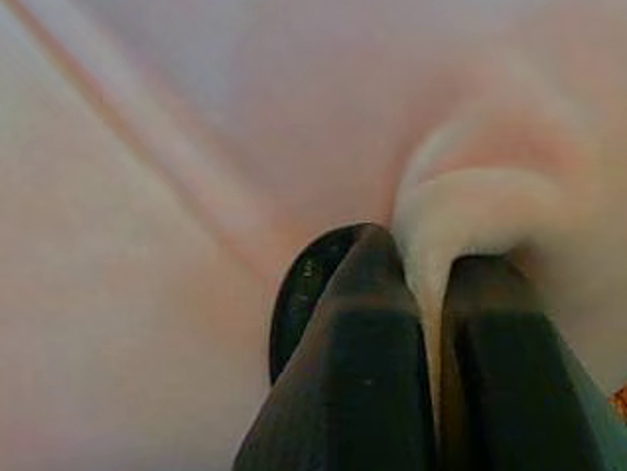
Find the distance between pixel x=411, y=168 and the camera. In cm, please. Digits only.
9.7
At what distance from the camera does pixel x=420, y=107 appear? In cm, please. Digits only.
9.7
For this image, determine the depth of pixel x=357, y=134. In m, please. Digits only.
0.102
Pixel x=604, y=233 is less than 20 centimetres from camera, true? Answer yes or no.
yes
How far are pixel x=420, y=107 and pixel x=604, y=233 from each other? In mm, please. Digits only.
41
